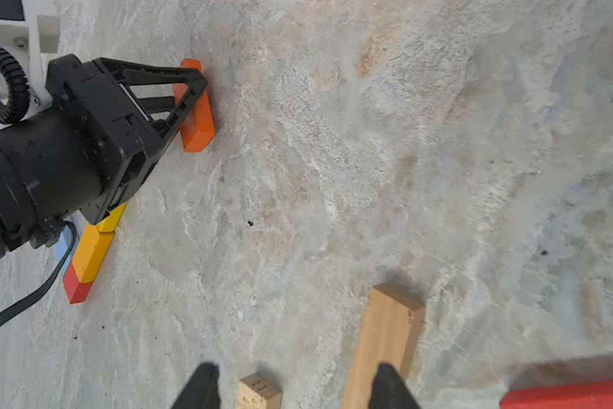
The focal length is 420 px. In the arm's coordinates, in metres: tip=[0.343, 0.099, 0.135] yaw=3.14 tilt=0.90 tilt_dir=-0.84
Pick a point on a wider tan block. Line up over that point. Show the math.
Wider tan block: pixel (393, 320)
Spot straight below the gripper: (479, 305)
Offset right in the picture ≈ -0.037 m
Offset up in the picture ≈ -0.010 m
Picture right, in the arm's axes = (cos(yaw), sin(yaw)) = (cos(3.14), sin(3.14)) = (-1.000, 0.002)
Picture up, in the arm's axes = (-sin(yaw), cos(yaw)) = (-0.002, -1.000)
Move = offset right × picture right + offset up × picture up = -0.037 × (-1.000, 0.002) + (-0.010) × (-0.002, -1.000) = (0.037, 0.010) m
New position = tip + move = (0.343, 0.099) + (0.037, 0.010) = (0.380, 0.109) m
Distance to move = √(0.037² + 0.010²) = 0.038 m
Lined up to begin with (within 0.02 m)? 0.038 ≥ 0.02, so no
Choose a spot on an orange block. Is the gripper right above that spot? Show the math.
Orange block: pixel (94, 243)
Spot straight below the gripper: (479, 305)
Offset right in the picture ≈ -0.347 m
Offset up in the picture ≈ 0.013 m
Picture right, in the arm's axes = (cos(yaw), sin(yaw)) = (cos(3.14), sin(3.14)) = (-1.000, 0.002)
Picture up, in the arm's axes = (-sin(yaw), cos(yaw)) = (-0.002, -1.000)
Move = offset right × picture right + offset up × picture up = -0.347 × (-1.000, 0.002) + 0.013 × (-0.002, -1.000) = (0.347, -0.014) m
New position = tip + move = (0.343, 0.099) + (0.347, -0.014) = (0.690, 0.085) m
Distance to move = √(0.347² + (-0.014)²) = 0.347 m
Lined up (within 0.02 m)? 0.347 ≥ 0.02, so no
